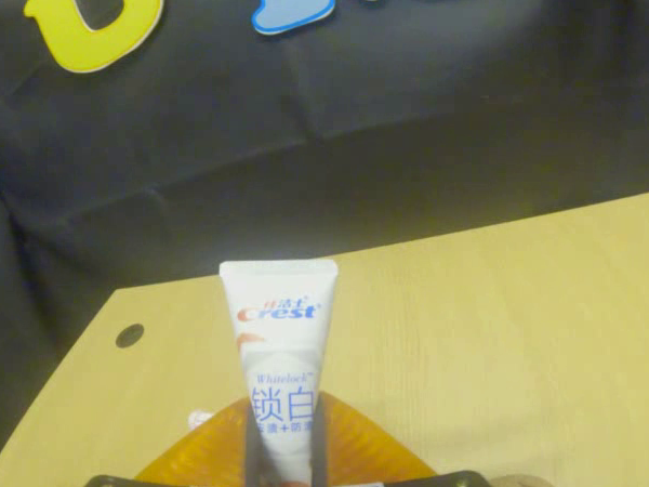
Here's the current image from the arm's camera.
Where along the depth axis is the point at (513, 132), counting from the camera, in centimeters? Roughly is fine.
Depth: 39 cm.
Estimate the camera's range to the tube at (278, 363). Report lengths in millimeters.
Estimated at 111 mm.
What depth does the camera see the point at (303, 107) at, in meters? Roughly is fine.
It's roughly 0.42 m from the lens.
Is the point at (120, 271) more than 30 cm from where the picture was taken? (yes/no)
Yes.
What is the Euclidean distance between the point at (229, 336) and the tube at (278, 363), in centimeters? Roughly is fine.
Around 32 cm, point to point.
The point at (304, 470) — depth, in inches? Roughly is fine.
Roughly 4 in from the viewpoint.
